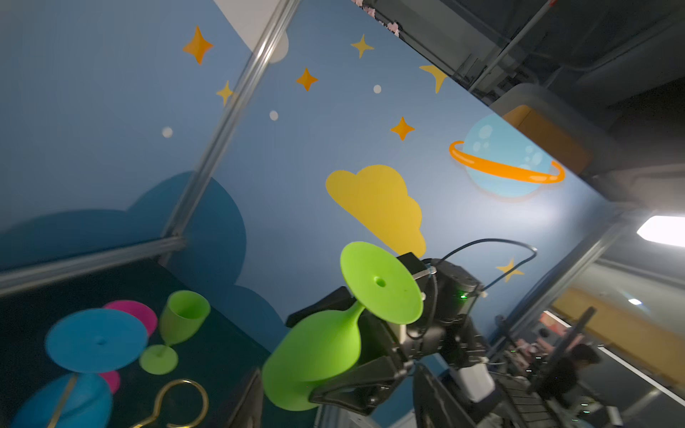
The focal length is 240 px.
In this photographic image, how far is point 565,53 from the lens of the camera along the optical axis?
7.091 feet

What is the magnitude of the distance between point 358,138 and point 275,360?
609 mm

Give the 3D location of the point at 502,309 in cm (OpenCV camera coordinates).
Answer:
(49.9, 20.1, 72.5)

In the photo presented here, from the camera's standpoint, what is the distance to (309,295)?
0.800 meters

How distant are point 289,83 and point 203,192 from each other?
415 millimetres

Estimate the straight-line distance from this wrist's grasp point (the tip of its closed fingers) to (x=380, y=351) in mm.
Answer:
165

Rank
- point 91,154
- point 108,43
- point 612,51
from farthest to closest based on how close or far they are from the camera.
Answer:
point 612,51 → point 91,154 → point 108,43

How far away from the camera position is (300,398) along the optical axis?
221 millimetres

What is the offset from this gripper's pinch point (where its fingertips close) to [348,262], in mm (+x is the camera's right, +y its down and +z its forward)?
(9, -33, 91)

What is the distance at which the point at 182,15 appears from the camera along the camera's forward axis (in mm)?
455

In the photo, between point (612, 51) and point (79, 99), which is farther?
point (612, 51)

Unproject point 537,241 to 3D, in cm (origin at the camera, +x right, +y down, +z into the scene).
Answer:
(56.7, 0.8, 68.0)

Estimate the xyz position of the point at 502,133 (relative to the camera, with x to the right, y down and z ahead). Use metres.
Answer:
(0.445, -0.261, 0.646)

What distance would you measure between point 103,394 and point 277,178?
58.7cm

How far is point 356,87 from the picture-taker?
67.1 cm

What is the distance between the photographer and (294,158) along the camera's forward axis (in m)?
0.728

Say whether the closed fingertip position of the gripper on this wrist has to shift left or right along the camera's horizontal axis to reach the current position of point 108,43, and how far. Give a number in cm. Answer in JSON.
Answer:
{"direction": "left", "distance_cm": 36.6}

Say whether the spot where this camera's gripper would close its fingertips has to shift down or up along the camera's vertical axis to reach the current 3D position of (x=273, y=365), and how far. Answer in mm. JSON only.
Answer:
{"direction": "down", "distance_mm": 62}

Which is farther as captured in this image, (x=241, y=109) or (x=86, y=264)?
(x=241, y=109)

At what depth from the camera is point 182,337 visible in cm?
51.0

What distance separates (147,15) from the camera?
41.1cm

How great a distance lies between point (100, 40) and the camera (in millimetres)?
378

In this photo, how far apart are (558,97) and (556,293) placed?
2217 mm

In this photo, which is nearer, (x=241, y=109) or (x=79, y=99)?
(x=79, y=99)

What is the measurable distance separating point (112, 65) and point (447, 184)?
761mm

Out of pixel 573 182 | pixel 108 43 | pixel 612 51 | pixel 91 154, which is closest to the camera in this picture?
pixel 108 43

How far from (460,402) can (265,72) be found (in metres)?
0.872
